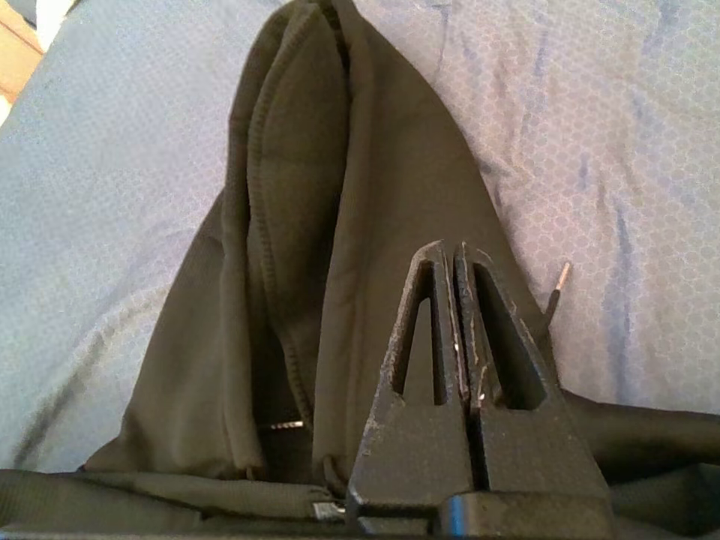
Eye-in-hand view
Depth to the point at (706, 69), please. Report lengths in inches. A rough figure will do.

10 inches

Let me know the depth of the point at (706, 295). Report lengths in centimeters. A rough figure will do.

22 centimeters

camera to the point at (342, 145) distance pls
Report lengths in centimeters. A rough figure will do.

26 centimeters

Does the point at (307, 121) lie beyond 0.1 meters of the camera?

yes

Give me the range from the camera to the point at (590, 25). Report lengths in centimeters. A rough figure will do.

29 centimeters

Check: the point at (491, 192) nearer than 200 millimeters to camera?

no

